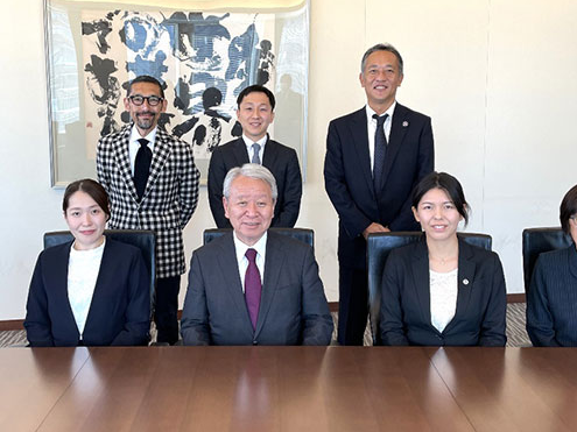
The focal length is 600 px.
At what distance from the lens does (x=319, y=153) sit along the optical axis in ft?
15.3

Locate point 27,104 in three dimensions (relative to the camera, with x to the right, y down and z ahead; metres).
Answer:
(-1.91, -0.82, 4.23)

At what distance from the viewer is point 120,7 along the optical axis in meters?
4.21

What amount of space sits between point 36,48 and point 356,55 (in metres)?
2.37

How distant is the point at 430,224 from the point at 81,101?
2993 mm

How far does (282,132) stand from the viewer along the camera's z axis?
4563 millimetres

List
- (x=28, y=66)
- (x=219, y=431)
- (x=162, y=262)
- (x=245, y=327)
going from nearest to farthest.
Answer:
1. (x=219, y=431)
2. (x=245, y=327)
3. (x=162, y=262)
4. (x=28, y=66)

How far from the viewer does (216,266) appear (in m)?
2.22

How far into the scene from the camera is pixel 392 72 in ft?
10.2

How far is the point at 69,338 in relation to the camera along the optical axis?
2306 mm

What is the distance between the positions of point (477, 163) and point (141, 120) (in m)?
2.88

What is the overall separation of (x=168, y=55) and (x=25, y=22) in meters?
1.04

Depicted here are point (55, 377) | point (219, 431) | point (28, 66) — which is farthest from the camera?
point (28, 66)

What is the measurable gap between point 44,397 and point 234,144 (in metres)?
1.91

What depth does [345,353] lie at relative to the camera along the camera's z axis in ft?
6.22

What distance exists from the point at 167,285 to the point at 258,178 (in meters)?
1.28

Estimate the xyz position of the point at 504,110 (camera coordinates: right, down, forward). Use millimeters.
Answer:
(1700, -842, 4804)

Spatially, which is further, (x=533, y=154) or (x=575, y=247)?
(x=533, y=154)

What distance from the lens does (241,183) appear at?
2.22 metres

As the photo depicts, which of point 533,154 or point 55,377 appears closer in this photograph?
point 55,377

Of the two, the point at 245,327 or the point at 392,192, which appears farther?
the point at 392,192

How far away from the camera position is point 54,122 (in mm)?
4265

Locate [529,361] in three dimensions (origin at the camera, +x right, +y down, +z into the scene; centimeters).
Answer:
(72, 44, 186)
